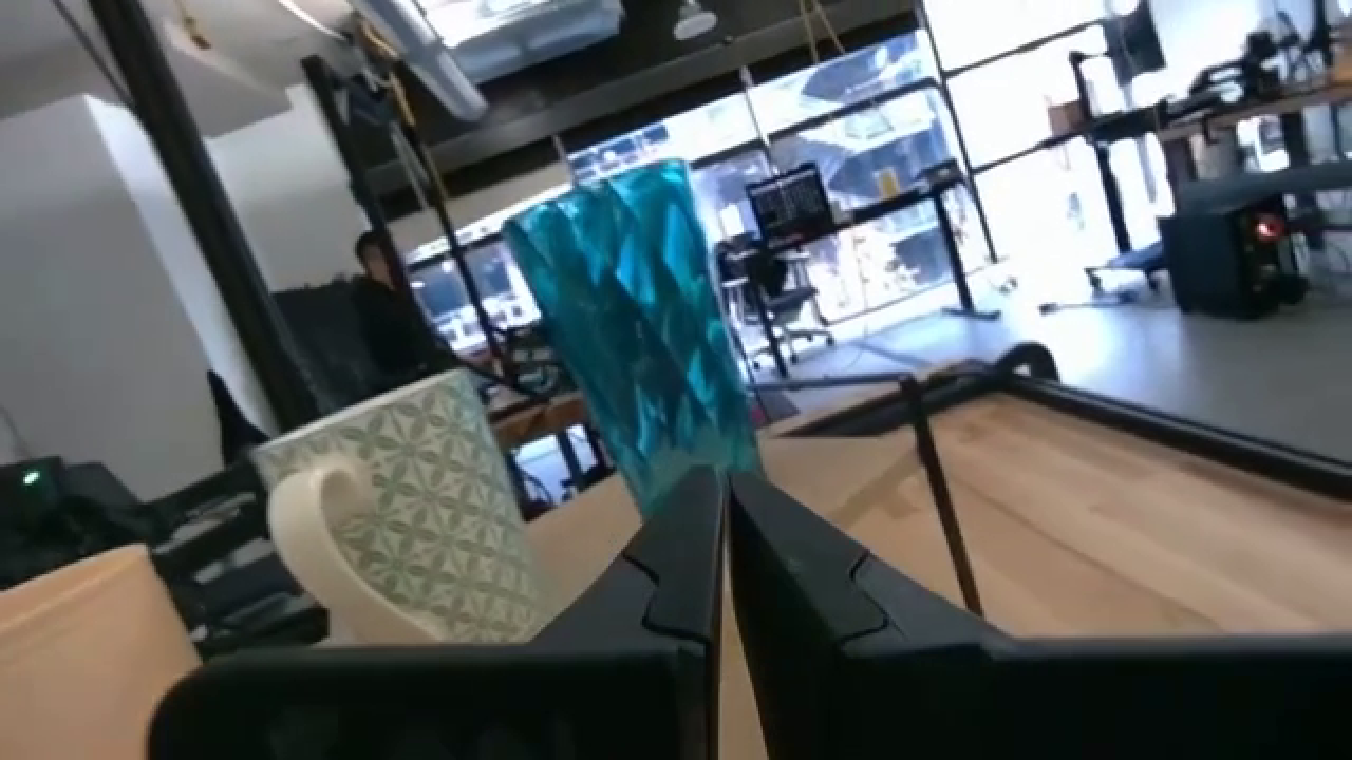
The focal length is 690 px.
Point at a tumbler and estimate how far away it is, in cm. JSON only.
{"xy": [632, 336], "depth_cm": 29.8}
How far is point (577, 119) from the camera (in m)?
4.768
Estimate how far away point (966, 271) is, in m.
4.739
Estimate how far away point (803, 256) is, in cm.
475.3
